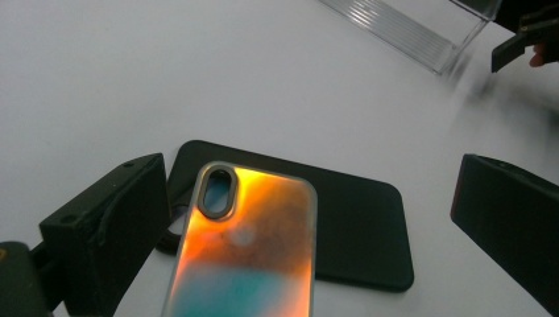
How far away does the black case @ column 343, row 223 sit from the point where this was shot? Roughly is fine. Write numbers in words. one hundred eighty-eight millimetres
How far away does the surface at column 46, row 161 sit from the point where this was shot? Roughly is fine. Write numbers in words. one hundred seventy-five millimetres
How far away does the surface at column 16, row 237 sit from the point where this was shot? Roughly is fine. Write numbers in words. one hundred fifty millimetres
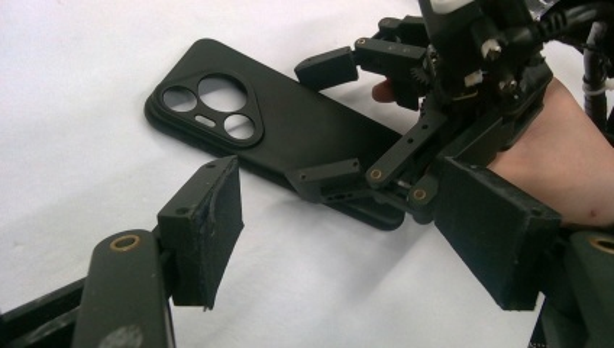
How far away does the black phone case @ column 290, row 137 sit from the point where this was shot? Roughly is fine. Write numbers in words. one hundred ninety millimetres
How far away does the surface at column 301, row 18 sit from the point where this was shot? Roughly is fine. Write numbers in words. two hundred sixty-seven millimetres
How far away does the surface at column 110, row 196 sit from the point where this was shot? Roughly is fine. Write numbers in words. one hundred forty-eight millimetres
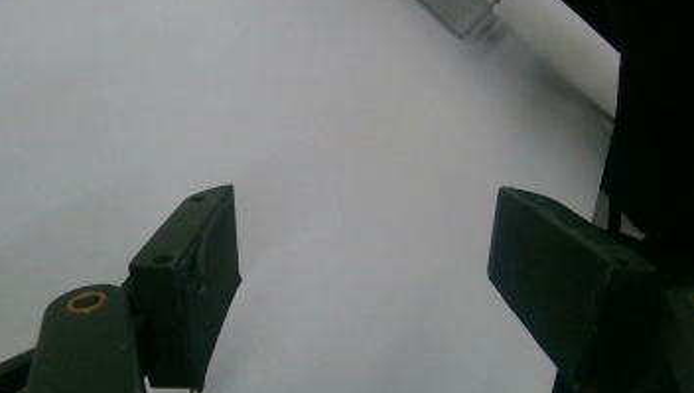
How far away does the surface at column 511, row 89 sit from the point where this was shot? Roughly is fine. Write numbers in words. three hundred forty-three millimetres
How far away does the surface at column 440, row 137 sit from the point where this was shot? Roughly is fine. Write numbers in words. two hundred sixty-nine millimetres
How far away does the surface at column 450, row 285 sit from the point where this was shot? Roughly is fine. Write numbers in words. two hundred twelve millimetres
